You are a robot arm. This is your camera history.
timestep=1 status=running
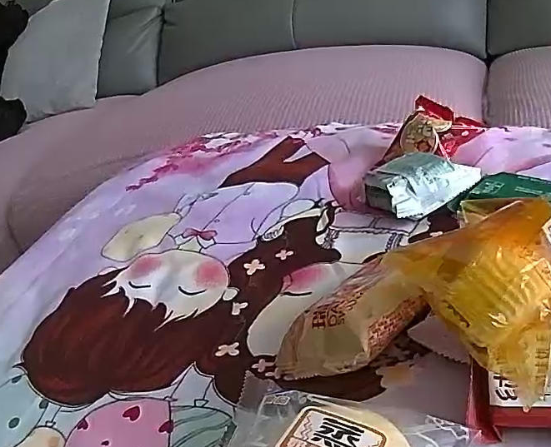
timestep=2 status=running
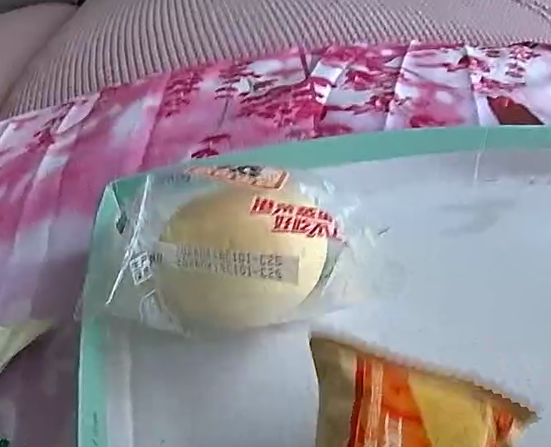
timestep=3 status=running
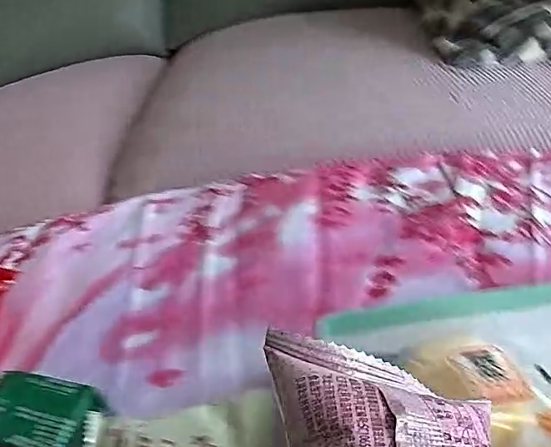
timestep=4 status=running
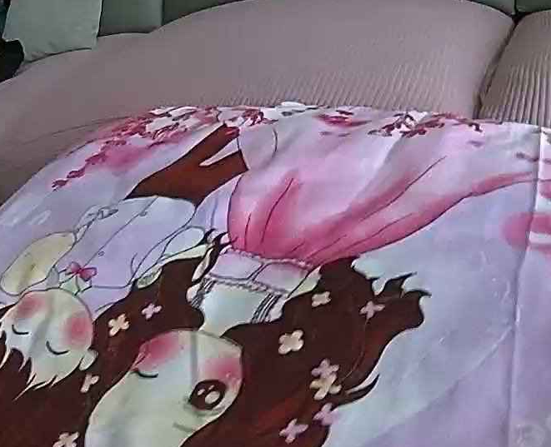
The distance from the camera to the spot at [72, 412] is 244 mm.
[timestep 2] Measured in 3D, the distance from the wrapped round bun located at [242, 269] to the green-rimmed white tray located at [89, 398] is 57 mm.
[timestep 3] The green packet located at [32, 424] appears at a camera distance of 207 mm.
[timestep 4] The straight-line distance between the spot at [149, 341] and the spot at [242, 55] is 501 mm.
